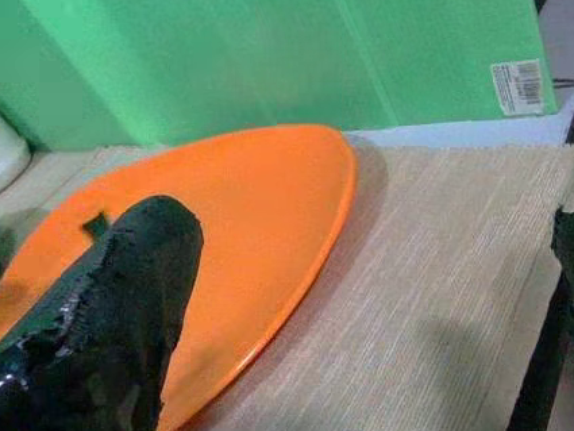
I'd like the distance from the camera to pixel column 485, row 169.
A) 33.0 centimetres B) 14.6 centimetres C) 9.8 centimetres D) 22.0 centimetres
D
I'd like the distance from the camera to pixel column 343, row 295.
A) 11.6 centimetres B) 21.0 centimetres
B
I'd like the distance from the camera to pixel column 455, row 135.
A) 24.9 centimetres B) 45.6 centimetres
A
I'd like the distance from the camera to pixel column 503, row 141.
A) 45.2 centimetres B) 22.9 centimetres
B
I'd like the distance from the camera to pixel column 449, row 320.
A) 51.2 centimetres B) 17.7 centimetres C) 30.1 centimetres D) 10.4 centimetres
B
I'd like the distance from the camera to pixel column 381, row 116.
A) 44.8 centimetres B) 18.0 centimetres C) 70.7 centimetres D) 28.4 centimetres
D
